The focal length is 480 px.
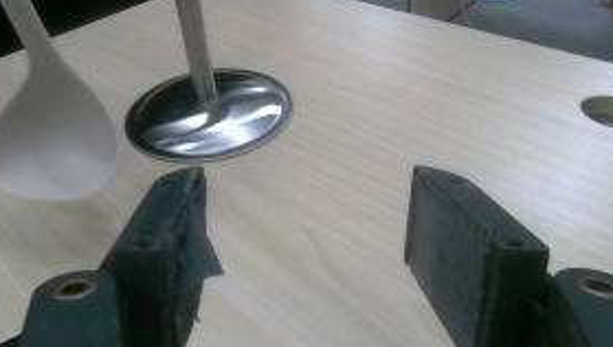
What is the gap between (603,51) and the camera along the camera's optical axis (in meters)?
1.85

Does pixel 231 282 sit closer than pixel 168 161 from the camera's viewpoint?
Yes

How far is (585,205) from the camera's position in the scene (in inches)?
12.56

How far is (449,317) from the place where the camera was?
0.287ft

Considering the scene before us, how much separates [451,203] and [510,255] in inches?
0.65

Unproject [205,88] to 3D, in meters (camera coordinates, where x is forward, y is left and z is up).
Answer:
(0.396, 0.086, 0.071)

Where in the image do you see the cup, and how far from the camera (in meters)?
(273,110), 0.397 meters

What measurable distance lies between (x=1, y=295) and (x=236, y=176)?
16.7 centimetres

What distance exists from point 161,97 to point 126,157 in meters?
0.07

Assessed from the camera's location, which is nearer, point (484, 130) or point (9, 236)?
point (9, 236)

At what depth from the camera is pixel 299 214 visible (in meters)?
0.32

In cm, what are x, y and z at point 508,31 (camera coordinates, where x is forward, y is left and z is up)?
(199.0, -80.7, 57.1)

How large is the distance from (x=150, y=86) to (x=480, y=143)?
0.975 ft

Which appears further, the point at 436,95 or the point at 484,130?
the point at 436,95

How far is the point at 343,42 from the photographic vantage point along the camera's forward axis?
504 mm

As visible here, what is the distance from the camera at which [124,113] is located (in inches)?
16.29

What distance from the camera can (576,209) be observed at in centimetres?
31.6

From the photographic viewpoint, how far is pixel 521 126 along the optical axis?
385 mm
